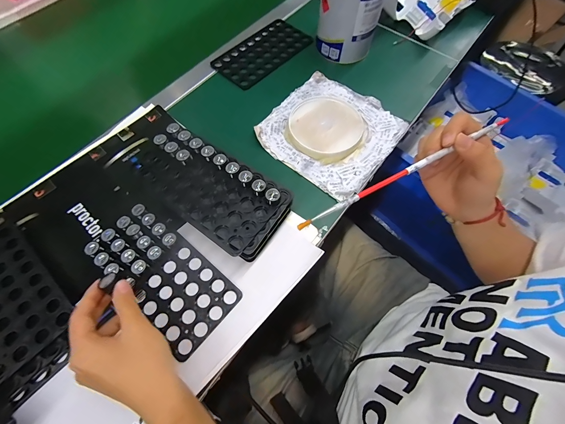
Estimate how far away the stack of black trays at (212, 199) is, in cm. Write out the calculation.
Edges: (142, 146), (273, 233)
True size across the line of sight: about 20.7 cm
Size in the image = sqrt((273 - 142)^2 + (233 - 146)^2) = 157 px
Focal length: about 270 px
Distance = focal length * true size / size in the image = 270 * 20.7 / 157 = 35.6 cm
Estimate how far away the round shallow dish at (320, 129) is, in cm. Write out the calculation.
Edges: (285, 129), (366, 129)
True size across the line of sight: about 13.1 cm
Size in the image = 366 - 285 = 81 px
Distance = focal length * true size / size in the image = 270 * 13.1 / 81 = 43.7 cm
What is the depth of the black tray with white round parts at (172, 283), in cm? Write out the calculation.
Edges: (107, 227), (212, 331)
True size across the line of sight: about 18.6 cm
Size in the image = sqrt((212 - 107)^2 + (331 - 227)^2) = 148 px
Distance = focal length * true size / size in the image = 270 * 18.6 / 148 = 33.9 cm
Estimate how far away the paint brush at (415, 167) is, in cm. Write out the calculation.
Edges: (297, 229), (508, 119)
True size across the line of sight: about 22.7 cm
Size in the image = sqrt((508 - 297)^2 + (229 - 119)^2) = 238 px
Distance = focal length * true size / size in the image = 270 * 22.7 / 238 = 25.8 cm
